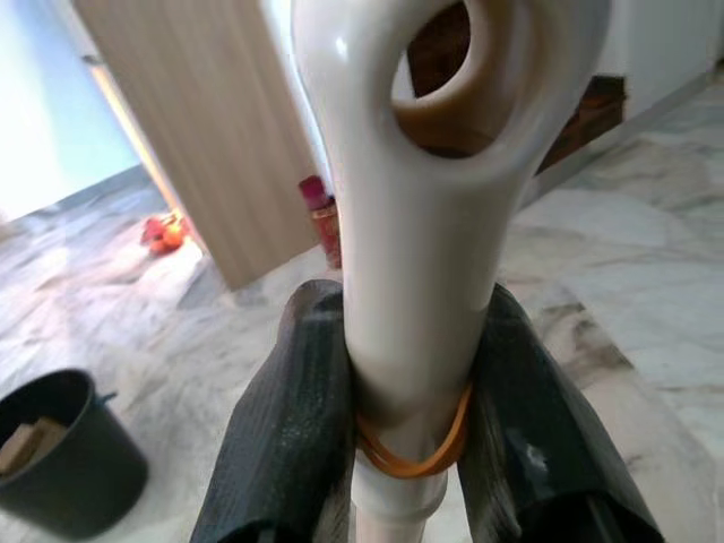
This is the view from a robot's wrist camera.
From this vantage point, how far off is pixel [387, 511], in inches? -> That's 3.9in.
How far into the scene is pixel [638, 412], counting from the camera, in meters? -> Its depth is about 0.882m.
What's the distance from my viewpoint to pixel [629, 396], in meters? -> Looks like 0.906m.
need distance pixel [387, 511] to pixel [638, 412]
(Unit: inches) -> The distance is about 38.1in.
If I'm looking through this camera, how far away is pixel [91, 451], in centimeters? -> Estimated at 89.2cm.
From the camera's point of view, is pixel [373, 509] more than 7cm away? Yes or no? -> yes
